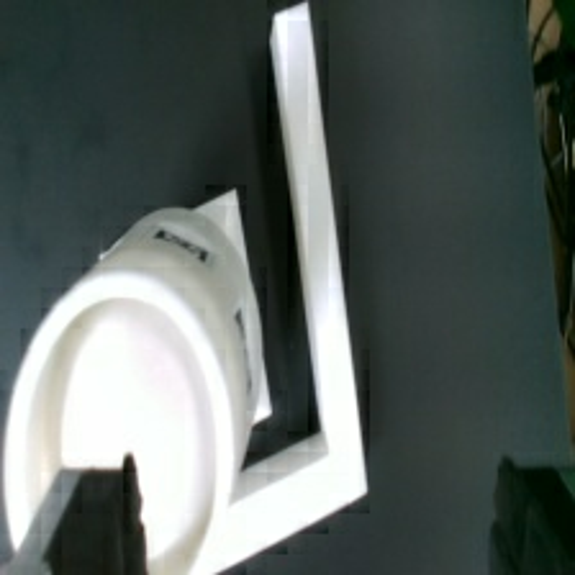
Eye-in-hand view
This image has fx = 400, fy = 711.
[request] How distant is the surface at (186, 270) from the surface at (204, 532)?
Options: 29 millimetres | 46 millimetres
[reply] 46 millimetres
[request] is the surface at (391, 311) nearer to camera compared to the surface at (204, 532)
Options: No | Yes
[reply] No
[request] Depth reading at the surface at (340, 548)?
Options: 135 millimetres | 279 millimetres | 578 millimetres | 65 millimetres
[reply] 279 millimetres
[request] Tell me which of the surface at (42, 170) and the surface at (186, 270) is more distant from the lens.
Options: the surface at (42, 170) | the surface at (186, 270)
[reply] the surface at (42, 170)
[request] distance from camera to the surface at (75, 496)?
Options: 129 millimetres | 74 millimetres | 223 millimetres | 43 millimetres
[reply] 74 millimetres
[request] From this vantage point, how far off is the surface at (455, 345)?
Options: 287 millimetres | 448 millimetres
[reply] 287 millimetres
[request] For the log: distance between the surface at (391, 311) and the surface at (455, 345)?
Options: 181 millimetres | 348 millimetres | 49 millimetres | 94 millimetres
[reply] 49 millimetres
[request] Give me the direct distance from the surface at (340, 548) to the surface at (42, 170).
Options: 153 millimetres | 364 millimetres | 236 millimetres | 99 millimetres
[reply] 236 millimetres
